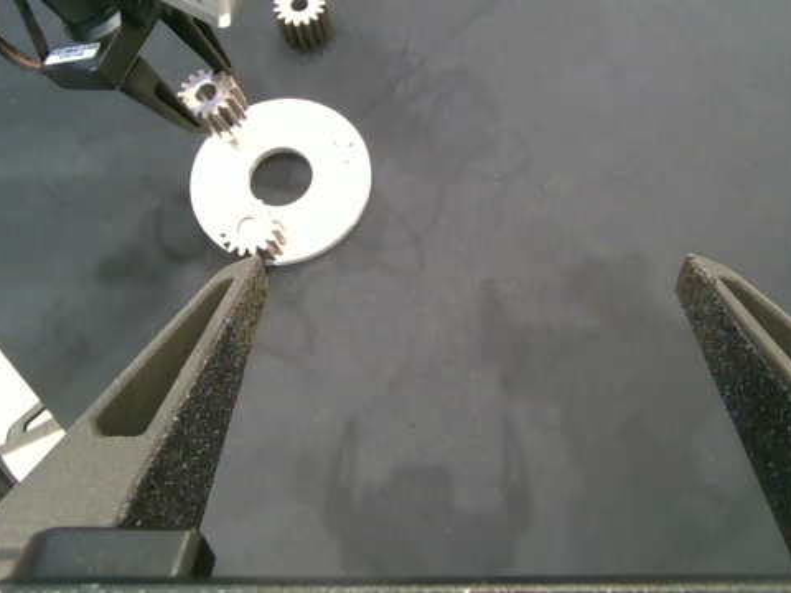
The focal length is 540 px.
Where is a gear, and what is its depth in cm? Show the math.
Position in the image: (300, 35)
Edge pixels: (279, 25), (328, 25)
Apparent size = 328 - 279 = 49 px
Real size ~ 4.0 cm
Depth = focal length * real size / apparent size = 540 * 4.0 / 49 = 44.1 cm
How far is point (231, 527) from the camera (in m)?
0.35
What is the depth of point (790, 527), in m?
0.09
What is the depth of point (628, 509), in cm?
34.4
